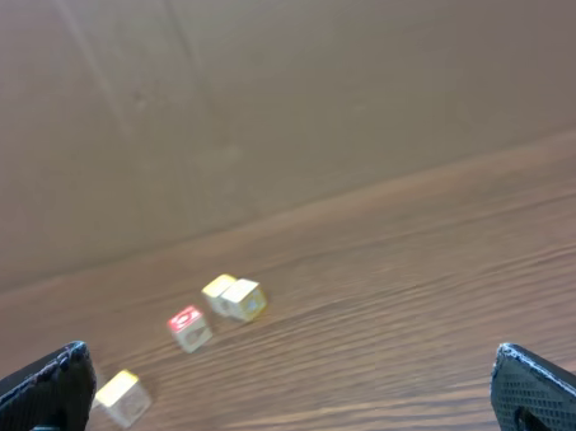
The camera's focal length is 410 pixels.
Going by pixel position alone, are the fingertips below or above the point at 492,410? above
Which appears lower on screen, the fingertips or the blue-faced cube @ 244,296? the fingertips
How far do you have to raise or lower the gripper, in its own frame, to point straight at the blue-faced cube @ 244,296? down: 180 mm
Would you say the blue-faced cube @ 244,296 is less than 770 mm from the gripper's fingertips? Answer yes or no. yes
